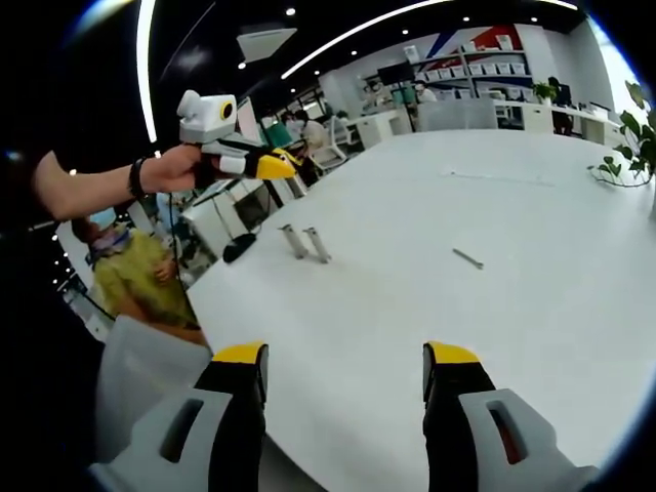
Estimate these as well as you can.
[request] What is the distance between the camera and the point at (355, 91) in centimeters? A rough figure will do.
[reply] about 426 centimeters
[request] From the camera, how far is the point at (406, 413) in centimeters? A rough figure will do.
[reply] about 14 centimeters
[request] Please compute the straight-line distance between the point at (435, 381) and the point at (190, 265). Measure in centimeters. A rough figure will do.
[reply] about 329 centimeters
